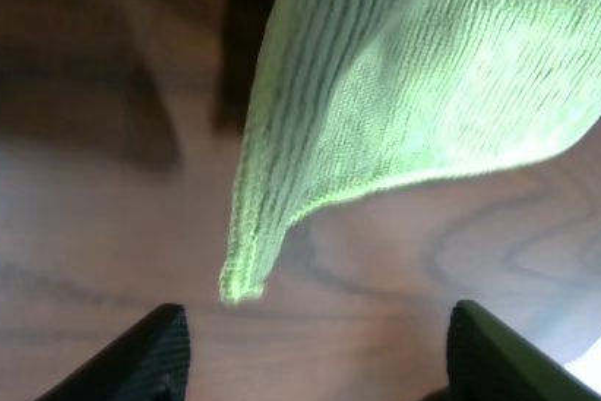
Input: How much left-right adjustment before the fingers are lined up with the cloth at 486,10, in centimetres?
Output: right: 4.6 centimetres
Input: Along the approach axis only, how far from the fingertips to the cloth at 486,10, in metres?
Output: approx. 0.054 metres
